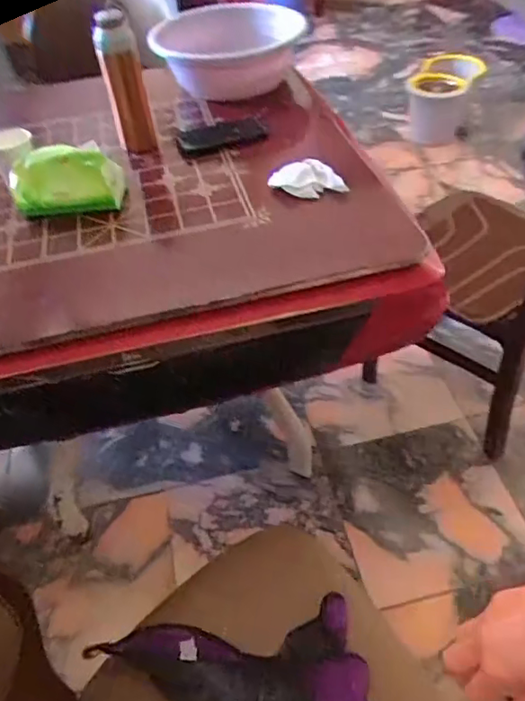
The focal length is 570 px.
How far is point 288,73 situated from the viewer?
3.983 ft

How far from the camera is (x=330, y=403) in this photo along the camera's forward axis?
163.8 cm

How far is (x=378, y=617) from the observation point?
820 millimetres

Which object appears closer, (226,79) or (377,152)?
(226,79)

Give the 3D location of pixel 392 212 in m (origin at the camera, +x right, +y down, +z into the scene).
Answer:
(0.220, -0.234, 0.954)

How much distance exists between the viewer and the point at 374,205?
3.110 feet

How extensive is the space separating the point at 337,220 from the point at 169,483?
0.877m

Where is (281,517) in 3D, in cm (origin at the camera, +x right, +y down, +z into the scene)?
(4.8, 41.3, 140.8)

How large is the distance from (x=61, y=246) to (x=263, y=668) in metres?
0.674

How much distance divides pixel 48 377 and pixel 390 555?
0.924m

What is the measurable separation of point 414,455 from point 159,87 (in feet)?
3.552

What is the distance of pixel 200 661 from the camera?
744 millimetres

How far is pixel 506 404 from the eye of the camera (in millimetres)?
1299

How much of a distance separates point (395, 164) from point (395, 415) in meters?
1.308

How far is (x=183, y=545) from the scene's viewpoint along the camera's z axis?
1388 mm

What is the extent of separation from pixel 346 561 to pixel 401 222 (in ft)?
2.557

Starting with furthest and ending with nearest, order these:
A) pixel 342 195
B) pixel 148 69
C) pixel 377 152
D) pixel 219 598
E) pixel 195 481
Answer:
pixel 377 152, pixel 195 481, pixel 148 69, pixel 342 195, pixel 219 598

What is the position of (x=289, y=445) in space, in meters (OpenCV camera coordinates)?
(0.072, 0.258, 1.546)

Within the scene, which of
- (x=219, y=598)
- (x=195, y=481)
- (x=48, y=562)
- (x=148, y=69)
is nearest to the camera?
(x=219, y=598)

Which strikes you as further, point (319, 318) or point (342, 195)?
point (342, 195)

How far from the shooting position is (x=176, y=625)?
0.783 metres

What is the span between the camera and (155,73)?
1143 mm

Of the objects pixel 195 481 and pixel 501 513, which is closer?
pixel 501 513
